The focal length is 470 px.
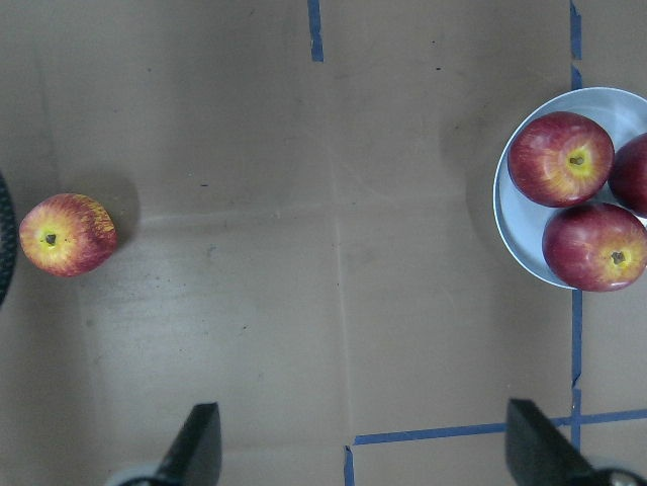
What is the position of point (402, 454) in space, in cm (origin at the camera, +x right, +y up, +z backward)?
(8.0, -21.4, -48.0)

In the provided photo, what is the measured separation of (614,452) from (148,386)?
0.481 m

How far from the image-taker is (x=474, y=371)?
468 millimetres

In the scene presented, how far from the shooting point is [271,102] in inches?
16.74

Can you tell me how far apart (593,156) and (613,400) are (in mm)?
264

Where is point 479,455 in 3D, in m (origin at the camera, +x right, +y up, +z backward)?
(0.159, -0.216, -0.482)

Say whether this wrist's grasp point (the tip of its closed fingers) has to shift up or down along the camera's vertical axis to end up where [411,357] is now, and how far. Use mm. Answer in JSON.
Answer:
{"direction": "down", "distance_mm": 54}

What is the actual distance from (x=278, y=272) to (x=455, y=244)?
6.73 inches

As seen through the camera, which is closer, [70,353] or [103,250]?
[103,250]

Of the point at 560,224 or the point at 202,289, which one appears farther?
the point at 202,289

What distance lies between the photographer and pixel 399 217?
0.443 metres

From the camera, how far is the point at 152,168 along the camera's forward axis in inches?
17.02

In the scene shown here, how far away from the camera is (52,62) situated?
415 mm

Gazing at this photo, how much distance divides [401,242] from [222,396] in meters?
0.233

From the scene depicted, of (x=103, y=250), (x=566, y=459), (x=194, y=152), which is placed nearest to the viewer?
(x=566, y=459)

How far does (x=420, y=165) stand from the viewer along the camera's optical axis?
436 mm

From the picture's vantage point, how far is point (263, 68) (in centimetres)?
42.0

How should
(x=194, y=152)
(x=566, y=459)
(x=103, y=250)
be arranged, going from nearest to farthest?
(x=566, y=459)
(x=103, y=250)
(x=194, y=152)

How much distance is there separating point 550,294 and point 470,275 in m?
0.081

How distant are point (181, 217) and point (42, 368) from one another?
20.5 cm

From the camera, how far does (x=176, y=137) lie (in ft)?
1.404

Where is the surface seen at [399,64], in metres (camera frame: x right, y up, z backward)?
(0.067, 0.162, -0.422)

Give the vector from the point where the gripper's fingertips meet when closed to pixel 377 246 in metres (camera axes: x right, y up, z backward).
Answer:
(0.038, 0.056, -0.286)

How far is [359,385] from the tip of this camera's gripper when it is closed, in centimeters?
31.9

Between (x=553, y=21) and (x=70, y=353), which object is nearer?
(x=553, y=21)

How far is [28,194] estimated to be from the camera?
17.10 inches

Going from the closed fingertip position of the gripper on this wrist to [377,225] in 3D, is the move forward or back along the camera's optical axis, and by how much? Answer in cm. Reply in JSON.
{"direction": "forward", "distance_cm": 28.3}
